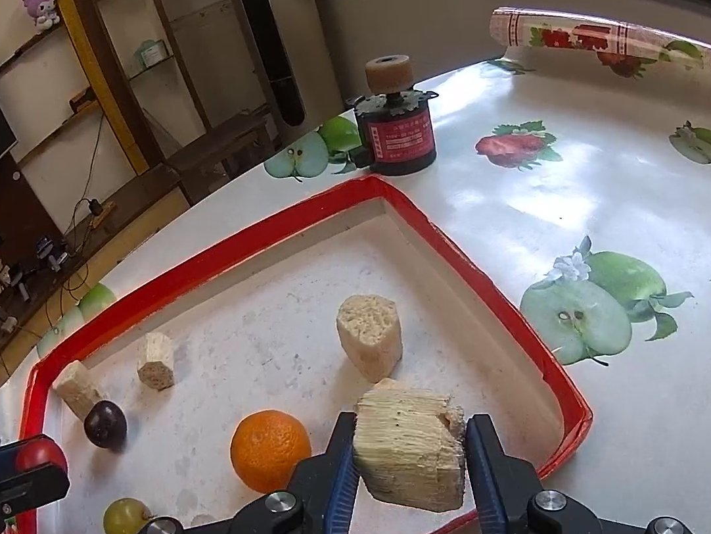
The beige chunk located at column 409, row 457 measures 2.9 cm across.
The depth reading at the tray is 23.3 cm.
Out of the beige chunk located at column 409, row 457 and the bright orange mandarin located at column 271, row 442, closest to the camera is the beige chunk.
